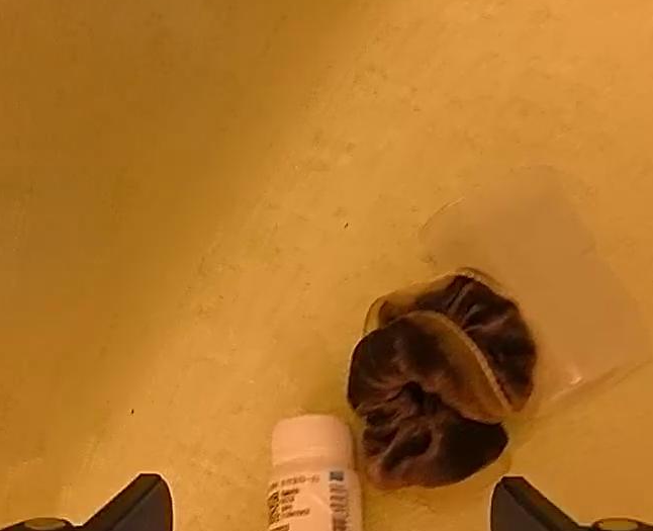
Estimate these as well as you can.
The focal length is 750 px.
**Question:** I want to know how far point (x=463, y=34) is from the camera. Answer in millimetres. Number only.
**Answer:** 339

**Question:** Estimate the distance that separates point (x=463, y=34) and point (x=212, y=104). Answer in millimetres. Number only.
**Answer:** 138

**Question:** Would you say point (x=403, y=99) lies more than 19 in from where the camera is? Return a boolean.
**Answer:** false

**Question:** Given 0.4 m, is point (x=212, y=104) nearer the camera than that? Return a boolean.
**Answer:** true

